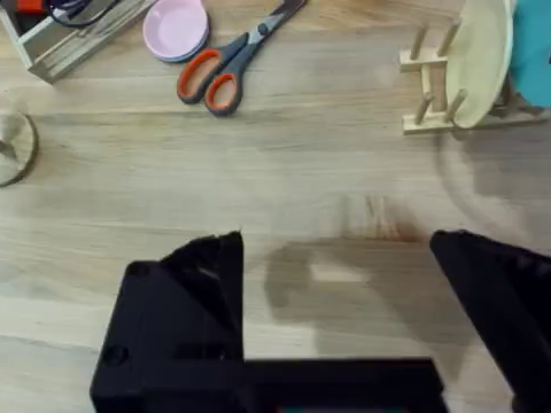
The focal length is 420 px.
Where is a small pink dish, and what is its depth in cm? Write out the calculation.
Position in the image: (175, 28)
Opposite edges: (142, 31), (208, 31)
Size in pixels = 208 - 142 = 66 px
Actual size ≈ 8.0 cm
Distance from the camera = focal length * actual size / size in pixels = 420 * 8.0 / 66 = 50.9 cm
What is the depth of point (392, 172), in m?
0.42
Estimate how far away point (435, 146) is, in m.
0.41
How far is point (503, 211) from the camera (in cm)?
38.9
